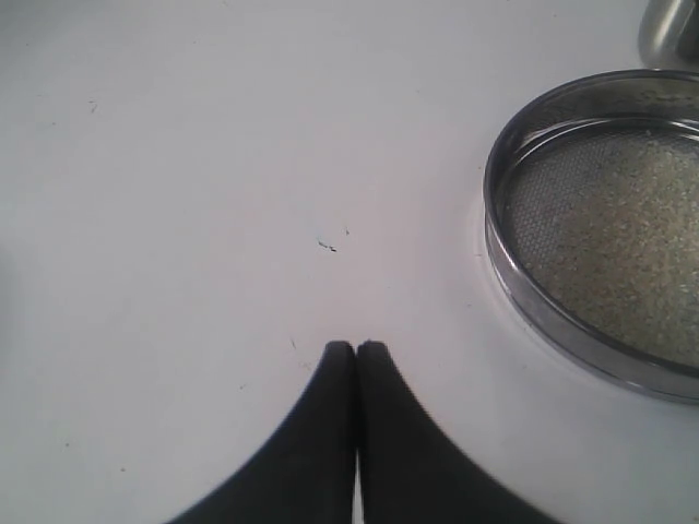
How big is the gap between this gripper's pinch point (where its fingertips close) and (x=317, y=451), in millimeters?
45

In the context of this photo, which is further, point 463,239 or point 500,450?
point 463,239

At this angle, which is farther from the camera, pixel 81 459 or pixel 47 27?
pixel 47 27

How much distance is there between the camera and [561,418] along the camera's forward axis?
0.27m

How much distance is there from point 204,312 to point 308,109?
0.19 metres

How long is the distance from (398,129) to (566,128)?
0.12 meters

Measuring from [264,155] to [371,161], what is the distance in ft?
0.27

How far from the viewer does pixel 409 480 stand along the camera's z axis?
2.66 inches

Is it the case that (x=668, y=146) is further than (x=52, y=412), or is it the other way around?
(x=668, y=146)

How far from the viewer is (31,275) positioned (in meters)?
0.36

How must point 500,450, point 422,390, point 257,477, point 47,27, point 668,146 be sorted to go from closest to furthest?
point 257,477, point 500,450, point 422,390, point 668,146, point 47,27

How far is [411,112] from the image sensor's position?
1.364ft

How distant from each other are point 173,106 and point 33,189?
125 mm

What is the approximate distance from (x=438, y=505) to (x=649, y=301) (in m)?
0.28

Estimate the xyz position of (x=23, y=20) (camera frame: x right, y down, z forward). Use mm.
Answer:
(-339, -228, 568)

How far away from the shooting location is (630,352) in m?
0.24

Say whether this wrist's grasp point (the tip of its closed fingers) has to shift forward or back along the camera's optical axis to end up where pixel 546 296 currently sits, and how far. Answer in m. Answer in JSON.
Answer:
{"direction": "forward", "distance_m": 0.141}

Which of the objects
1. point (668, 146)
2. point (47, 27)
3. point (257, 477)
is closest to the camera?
point (257, 477)

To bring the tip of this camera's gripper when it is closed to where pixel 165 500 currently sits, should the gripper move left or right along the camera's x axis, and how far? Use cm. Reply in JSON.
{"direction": "left", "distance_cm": 9.0}

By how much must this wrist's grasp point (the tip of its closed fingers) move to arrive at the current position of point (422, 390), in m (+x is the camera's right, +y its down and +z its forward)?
(0.038, 0.048, 0.164)

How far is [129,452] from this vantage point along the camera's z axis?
28.0cm

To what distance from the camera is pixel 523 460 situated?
10.17 inches

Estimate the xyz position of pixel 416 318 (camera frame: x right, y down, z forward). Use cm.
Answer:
(4.0, 4.6, 30.9)

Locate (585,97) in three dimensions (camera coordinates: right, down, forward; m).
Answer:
(0.154, -0.091, 0.351)

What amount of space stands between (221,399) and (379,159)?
19.6cm

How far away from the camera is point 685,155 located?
1.145 ft

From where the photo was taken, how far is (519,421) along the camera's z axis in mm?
269
